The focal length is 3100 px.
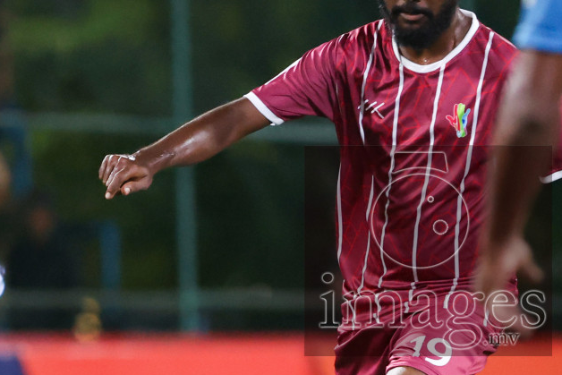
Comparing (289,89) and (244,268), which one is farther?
(244,268)

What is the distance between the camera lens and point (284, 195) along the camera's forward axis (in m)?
36.2

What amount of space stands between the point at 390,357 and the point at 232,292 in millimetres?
24194

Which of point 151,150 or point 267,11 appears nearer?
point 151,150

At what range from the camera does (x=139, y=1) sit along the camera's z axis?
33950 millimetres

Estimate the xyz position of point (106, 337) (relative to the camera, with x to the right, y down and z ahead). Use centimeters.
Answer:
(-174, 149, 3088)

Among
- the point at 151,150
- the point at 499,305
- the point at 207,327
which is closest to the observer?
the point at 151,150

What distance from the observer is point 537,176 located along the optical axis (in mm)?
6518

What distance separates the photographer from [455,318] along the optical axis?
31.8ft

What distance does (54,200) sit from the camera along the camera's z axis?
32506 mm

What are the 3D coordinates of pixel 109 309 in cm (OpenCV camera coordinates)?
(-175, 124, 3172)

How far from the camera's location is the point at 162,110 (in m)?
34.1

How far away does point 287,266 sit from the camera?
36.1 metres

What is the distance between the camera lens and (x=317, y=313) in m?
33.3

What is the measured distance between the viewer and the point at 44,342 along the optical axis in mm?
20041

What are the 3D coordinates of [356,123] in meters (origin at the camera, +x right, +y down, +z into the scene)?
(0.24, -0.21, 9.90)

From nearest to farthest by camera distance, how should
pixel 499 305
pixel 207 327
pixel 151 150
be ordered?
1. pixel 151 150
2. pixel 499 305
3. pixel 207 327

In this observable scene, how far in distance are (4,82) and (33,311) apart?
272 centimetres

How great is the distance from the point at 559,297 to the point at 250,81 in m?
4.34

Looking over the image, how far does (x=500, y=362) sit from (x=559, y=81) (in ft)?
46.7

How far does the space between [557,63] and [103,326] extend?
2539 cm

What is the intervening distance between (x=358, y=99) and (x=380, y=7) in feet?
0.99

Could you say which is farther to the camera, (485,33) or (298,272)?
(298,272)
